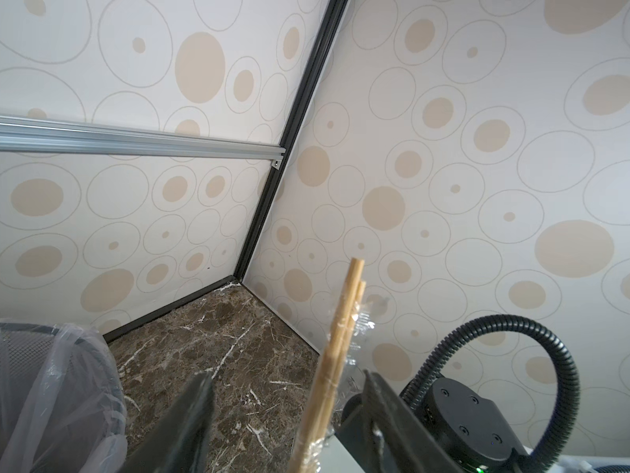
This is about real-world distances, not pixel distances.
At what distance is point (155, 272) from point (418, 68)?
0.748m

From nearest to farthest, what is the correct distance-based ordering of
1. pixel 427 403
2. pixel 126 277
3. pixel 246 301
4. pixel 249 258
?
pixel 427 403 → pixel 126 277 → pixel 246 301 → pixel 249 258

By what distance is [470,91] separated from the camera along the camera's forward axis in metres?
0.577

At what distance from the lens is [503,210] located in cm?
59.2

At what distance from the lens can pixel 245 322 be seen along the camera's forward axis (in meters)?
0.755

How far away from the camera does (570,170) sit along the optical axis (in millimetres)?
539

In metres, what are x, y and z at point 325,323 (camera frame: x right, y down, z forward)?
(0.027, 0.255, 0.840)

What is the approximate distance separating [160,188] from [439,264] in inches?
25.30

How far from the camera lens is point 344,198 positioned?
0.735 metres

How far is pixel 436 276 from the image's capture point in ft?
2.208

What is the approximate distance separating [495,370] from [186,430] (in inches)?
30.66

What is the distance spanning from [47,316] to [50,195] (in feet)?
0.776

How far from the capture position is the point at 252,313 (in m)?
0.797

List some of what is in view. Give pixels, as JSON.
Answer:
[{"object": "disposable chopsticks", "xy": [340, 336]}]

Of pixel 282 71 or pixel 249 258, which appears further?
pixel 249 258

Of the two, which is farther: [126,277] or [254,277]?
[254,277]

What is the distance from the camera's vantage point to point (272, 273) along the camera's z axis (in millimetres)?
897

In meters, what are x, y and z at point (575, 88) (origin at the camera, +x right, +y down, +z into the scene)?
(0.450, -0.242, 0.515)
